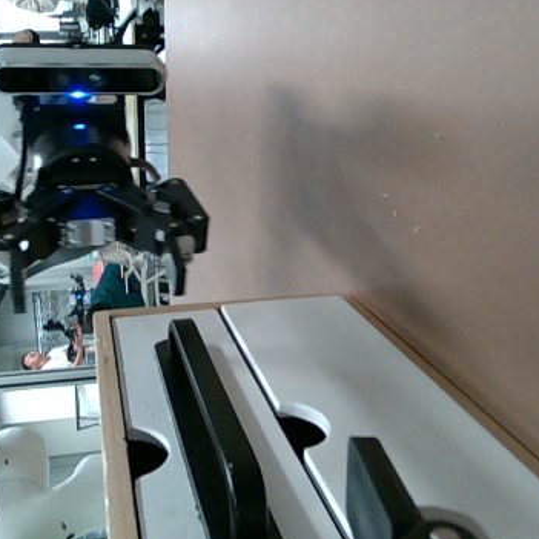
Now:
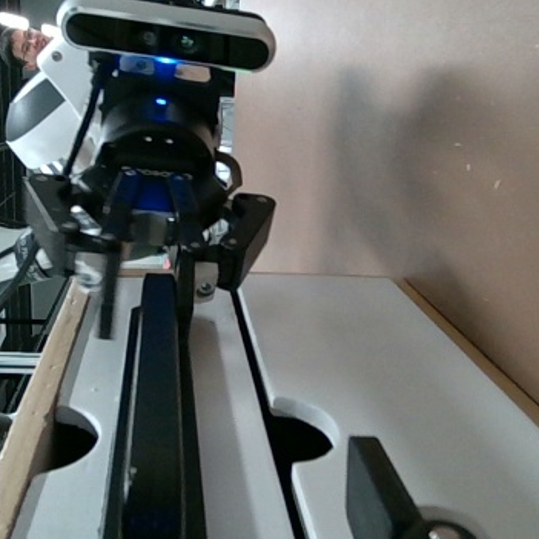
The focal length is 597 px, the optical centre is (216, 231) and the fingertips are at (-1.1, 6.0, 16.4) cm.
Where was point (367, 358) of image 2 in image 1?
[337, 366]
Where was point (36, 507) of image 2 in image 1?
[147, 499]
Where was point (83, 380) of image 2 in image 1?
[138, 406]
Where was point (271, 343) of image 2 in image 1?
[264, 360]
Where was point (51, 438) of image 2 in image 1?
[129, 453]
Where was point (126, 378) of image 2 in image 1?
[173, 402]
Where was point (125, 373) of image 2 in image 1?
[172, 398]
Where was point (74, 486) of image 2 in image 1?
[166, 482]
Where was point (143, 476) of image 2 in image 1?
[237, 468]
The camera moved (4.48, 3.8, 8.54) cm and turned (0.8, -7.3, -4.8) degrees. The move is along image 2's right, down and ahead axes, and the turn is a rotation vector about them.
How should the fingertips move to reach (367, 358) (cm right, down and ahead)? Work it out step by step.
In image 1: (337, 366)
Lens distortion: small
Corrected for the turn = (337, 366) rotated by (-0.8, 7.3, 4.8) degrees = (406, 393)
Shift in x = 406 - 367 = 39 px
Pixels from centre = 406 - 216 = 190 px
Depth = (focal length * move right - pixels from centre * move ahead) / shift = (597 * 4.48 - 190 * 8.54) / 39 = (2674.56 - 1622.6) / 39 = 1051.96 / 39 = 27.0 cm
Right of the camera = (x - centre x) * depth / focal length = (367 - 216) * 27.0 / 597 = 6.8 cm
Down from the camera = (y - centre y) * depth / focal length = (358 - 231) * 27.0 / 597 = 5.7 cm
From the fingertips = (right, down, depth) - fingertips = (6.8, 5.7, 27.0) - (-1.1, 6.0, 16.4) = (7.9, -0.3, 10.6) cm
Would closing now pinch that exact spot? no
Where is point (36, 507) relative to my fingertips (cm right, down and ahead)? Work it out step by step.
In image 1: (147, 499)
Lens distortion: small
Corrected for the turn = (147, 499) rotated by (-0.8, 7.3, 4.8) degrees = (201, 503)
Shift in x = 201 - 36 = 165 px
Pixels from centre = 201 - 216 = -15 px
Depth = (focal length * move right - pixels from centre * move ahead) / shift = (597 * 4.48 - (-15) * 8.54) / 165 = (2674.56 - (-128.1)) / 165 = 2802.66 / 165 = 17.0 cm
Right of the camera = (x - centre x) * depth / focal length = (36 - 216) * 17.0 / 597 = -5.1 cm
Down from the camera = (y - centre y) * depth / focal length = (507 - 231) * 17.0 / 597 = 7.9 cm
From the fingertips = (right, down, depth) - fingertips = (-5.1, 7.9, 17.0) - (-1.1, 6.0, 16.4) = (-4.0, 1.9, 0.6) cm
Would closing now pinch that exact spot? no
